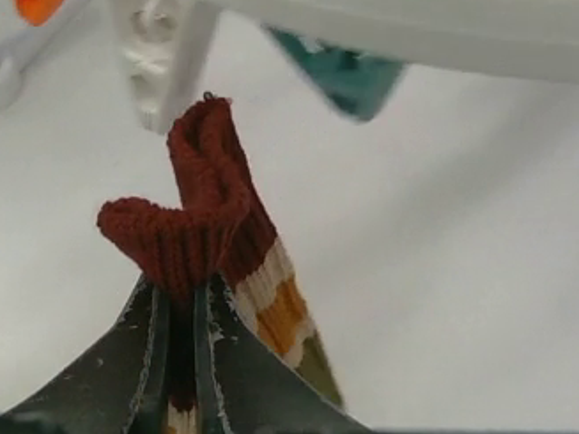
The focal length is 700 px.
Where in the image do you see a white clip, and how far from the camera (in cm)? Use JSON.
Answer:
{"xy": [154, 25], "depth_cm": 15.2}

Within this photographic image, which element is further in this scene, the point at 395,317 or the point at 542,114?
the point at 542,114

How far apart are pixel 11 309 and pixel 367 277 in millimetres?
248

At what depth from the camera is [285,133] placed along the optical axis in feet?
1.836

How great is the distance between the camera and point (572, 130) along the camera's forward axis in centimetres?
59.1

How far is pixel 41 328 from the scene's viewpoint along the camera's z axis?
45.4 centimetres

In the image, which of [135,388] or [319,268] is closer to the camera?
[135,388]

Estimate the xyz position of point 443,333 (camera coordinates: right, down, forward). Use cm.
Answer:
(10.2, 7.8, 48.7)

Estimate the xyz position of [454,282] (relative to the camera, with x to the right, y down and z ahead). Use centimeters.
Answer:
(11.4, 4.6, 50.8)

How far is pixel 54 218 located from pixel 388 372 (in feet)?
0.850

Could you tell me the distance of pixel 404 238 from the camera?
522 mm

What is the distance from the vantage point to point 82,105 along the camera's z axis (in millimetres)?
552

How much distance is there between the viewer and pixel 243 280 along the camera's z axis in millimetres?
155

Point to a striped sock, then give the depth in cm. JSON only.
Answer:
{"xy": [204, 201], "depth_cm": 13.5}

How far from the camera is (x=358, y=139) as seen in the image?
0.565 meters

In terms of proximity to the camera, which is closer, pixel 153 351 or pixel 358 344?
pixel 153 351

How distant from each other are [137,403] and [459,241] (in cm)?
46.8

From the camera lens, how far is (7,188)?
50.4 cm

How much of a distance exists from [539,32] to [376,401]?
382mm
